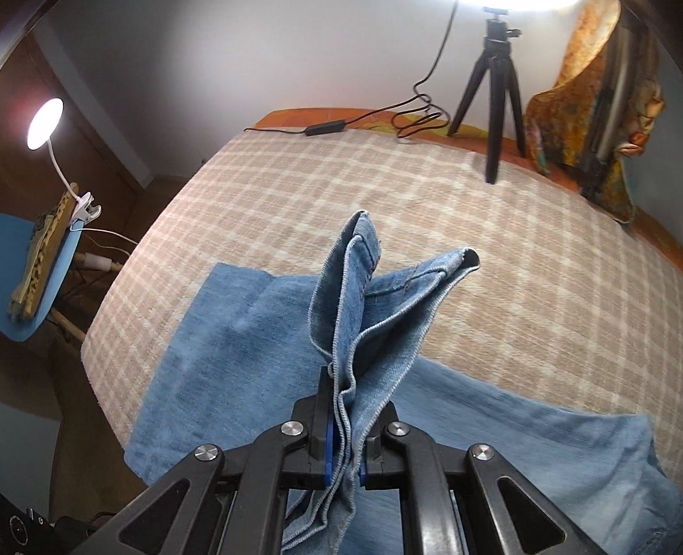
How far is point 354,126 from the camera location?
1.333 feet

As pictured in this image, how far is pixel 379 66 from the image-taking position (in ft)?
1.13

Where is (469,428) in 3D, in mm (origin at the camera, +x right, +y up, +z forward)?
(102, -116, 178)

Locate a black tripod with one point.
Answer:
(494,80)

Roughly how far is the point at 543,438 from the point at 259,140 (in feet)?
1.89

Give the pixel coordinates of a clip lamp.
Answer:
(44, 118)

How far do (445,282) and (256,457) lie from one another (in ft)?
0.30

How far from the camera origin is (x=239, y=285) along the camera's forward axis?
0.28 meters

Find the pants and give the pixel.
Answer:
(228,359)

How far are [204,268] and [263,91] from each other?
445 mm

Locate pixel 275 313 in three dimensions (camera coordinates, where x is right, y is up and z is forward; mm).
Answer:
(-60, -33, 245)

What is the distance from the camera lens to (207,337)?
0.25 m

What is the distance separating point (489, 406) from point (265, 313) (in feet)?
0.69

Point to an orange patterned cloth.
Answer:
(597, 103)

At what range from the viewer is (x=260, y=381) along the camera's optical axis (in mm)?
216

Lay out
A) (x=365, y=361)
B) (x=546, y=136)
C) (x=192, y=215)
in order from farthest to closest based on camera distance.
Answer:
(x=192, y=215) > (x=546, y=136) > (x=365, y=361)

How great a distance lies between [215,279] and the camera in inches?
11.57

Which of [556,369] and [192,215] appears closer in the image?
[556,369]

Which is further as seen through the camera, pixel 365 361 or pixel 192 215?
pixel 192 215

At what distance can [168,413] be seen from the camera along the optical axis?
214 mm

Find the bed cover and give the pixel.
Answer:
(336, 179)

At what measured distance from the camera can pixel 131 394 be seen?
0.818ft
